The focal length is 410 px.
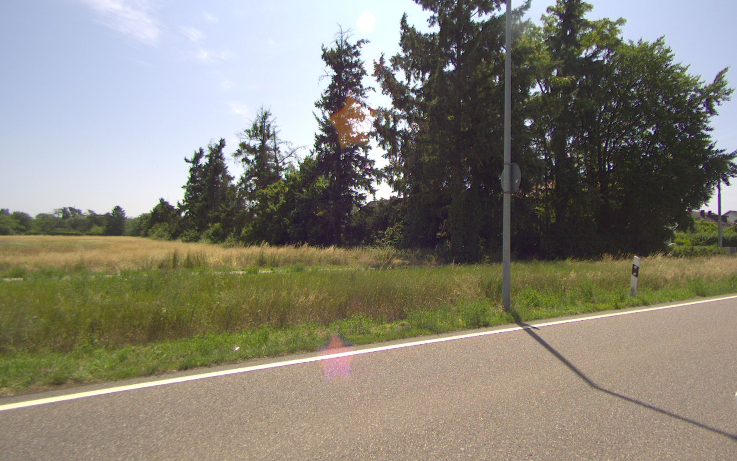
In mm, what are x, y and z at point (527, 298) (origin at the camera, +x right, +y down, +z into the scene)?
(3397, 1388, 8767)

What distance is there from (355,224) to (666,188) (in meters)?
25.1

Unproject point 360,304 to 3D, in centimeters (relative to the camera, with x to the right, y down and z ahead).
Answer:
(-14, 130, 740)

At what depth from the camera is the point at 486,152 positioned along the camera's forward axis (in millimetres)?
22072

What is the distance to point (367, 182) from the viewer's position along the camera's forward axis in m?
43.8

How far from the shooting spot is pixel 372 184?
4373 centimetres

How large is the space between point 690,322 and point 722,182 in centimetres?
2777

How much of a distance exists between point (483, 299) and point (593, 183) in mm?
30940

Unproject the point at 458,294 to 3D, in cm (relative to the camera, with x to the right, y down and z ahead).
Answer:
(200, 136, 915)

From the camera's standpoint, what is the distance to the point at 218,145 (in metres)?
75.6

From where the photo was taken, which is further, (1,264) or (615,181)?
(615,181)

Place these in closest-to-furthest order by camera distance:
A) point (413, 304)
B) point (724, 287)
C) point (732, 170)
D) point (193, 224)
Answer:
point (413, 304)
point (724, 287)
point (732, 170)
point (193, 224)

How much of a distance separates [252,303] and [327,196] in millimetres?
31500

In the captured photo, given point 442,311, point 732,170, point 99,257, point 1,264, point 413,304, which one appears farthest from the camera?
point 732,170

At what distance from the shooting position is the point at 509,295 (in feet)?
30.5

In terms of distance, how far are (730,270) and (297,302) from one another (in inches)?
718

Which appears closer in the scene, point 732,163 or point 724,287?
point 724,287

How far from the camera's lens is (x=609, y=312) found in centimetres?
825

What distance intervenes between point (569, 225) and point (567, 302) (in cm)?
2372

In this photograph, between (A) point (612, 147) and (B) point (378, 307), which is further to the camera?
(A) point (612, 147)

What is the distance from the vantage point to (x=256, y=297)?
256 inches

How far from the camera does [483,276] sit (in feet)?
32.9

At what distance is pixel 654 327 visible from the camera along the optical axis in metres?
6.96
